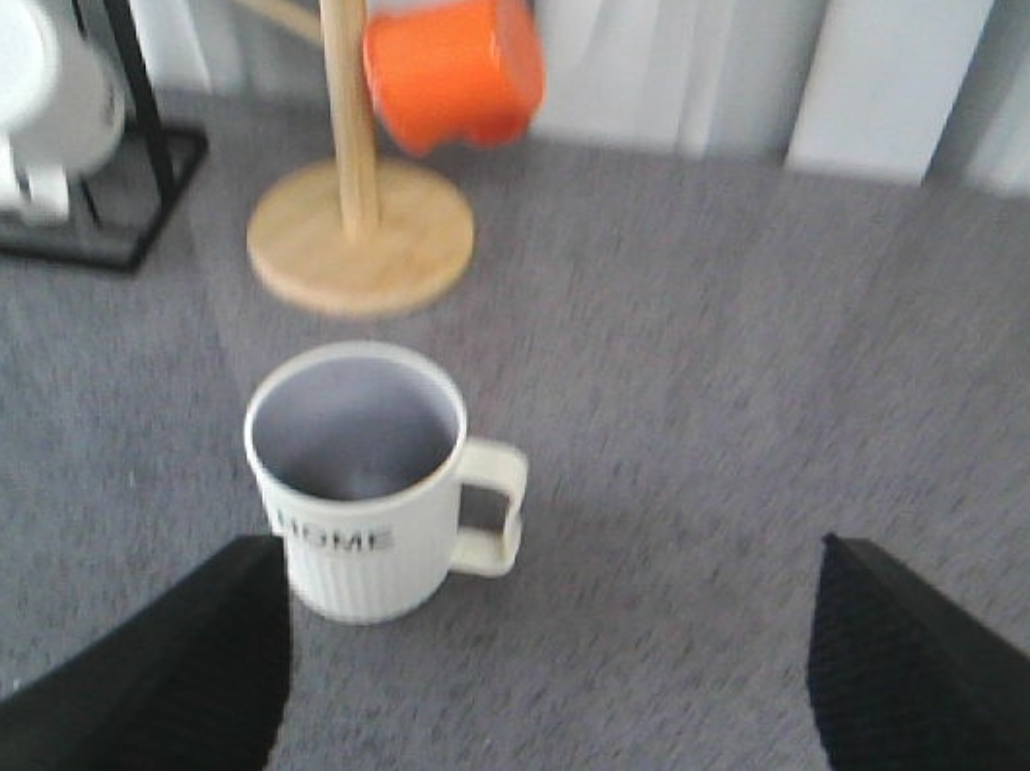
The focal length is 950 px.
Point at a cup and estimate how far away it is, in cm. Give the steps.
Position in the image: (331, 402)
Edges: (346, 342), (432, 592)
Size in pixels = sqrt((432 - 346)^2 + (592 - 342)^2) = 264 px
Real size: about 11.7 cm
Depth = focal length * real size / size in pixels = 950 * 11.7 / 264 = 42.1 cm
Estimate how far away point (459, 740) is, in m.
0.392
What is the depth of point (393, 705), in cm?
39.8
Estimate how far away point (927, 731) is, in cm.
8.8
